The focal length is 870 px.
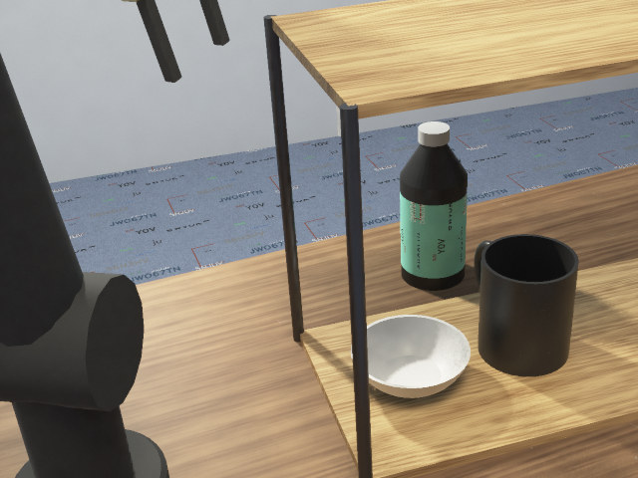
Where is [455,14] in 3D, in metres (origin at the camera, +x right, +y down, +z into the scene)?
(0.101, -0.167, 0.648)

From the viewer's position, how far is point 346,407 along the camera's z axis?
0.726 metres

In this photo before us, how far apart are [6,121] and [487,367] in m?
0.470

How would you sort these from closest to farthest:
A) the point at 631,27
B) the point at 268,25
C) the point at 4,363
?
1. the point at 4,363
2. the point at 631,27
3. the point at 268,25

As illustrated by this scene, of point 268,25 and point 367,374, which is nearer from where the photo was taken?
point 367,374

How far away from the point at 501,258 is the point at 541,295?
76 millimetres

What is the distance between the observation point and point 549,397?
0.722 meters

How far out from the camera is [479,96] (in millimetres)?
524

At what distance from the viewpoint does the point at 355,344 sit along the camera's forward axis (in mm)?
584

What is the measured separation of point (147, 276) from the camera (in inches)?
107.59

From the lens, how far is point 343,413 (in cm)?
72.0

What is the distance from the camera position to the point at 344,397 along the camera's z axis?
73.7 centimetres

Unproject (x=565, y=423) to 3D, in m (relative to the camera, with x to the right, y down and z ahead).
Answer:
(0.197, 0.147, 0.695)

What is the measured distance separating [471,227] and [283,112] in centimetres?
35.8

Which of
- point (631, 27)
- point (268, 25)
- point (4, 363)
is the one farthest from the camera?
point (268, 25)

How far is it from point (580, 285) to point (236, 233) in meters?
2.142

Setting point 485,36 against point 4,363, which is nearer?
point 4,363

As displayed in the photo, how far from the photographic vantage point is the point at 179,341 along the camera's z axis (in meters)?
0.836

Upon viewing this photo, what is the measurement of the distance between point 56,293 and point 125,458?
0.162m

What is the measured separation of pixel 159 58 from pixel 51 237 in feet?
1.078

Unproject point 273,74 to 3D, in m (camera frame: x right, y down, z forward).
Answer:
(-0.036, -0.131, 0.690)

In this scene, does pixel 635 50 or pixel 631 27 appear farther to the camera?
pixel 631 27

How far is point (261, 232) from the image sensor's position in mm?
2929
